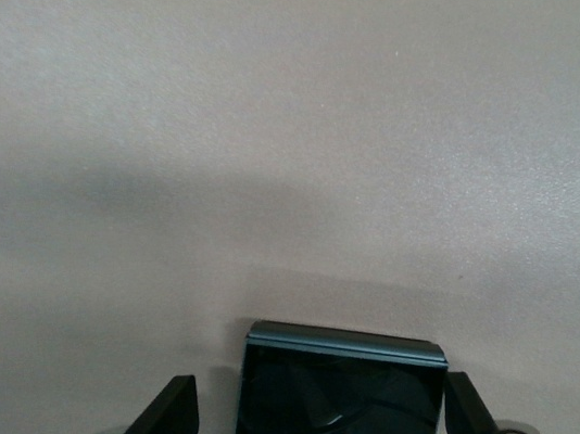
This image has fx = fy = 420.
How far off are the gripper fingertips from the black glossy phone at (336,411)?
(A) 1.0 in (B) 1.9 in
(A) 1.0 in
